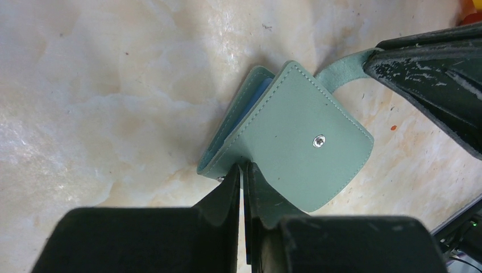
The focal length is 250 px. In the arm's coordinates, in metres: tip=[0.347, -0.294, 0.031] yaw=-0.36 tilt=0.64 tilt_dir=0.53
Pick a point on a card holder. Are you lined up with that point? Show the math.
Card holder: at (295, 133)
Spot straight below the gripper: (235, 158)
Gap right in the image ≈ 0.030 m
Gap up in the image ≈ 0.021 m
Image right, in the arm's axes = (cos(yaw), sin(yaw)) = (cos(-0.36), sin(-0.36)) = (0.936, -0.352)
Image up, in the arm's axes = (-sin(yaw), cos(yaw)) = (0.352, 0.936)
Move = gap right · image right + gap up · image up = 0.030 · (0.936, -0.352) + 0.021 · (0.352, 0.936) = (0.035, 0.009) m
New position = tip + move = (0.347, -0.294) + (0.035, 0.009) = (0.382, -0.285) m
Length of the move = √(0.035² + 0.009²) = 0.036 m
Lined up (within 0.02 m)? 0.036 ≥ 0.02, so no
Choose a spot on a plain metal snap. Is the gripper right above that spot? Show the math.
Plain metal snap: at (318, 141)
Spot straight below the gripper: (235, 158)
Gap right in the image ≈ 0.048 m
Gap up in the image ≈ 0.013 m
Image right, in the arm's axes = (cos(yaw), sin(yaw)) = (cos(-0.36), sin(-0.36)) = (0.936, -0.352)
Image up, in the arm's axes = (-sin(yaw), cos(yaw)) = (0.352, 0.936)
Move = gap right · image right + gap up · image up = 0.048 · (0.936, -0.352) + 0.013 · (0.352, 0.936) = (0.050, -0.005) m
New position = tip + move = (0.347, -0.294) + (0.050, -0.005) = (0.397, -0.299) m
Length of the move = √(0.050² + (-0.005)²) = 0.050 m
Lined up (within 0.02 m)? 0.050 ≥ 0.02, so no
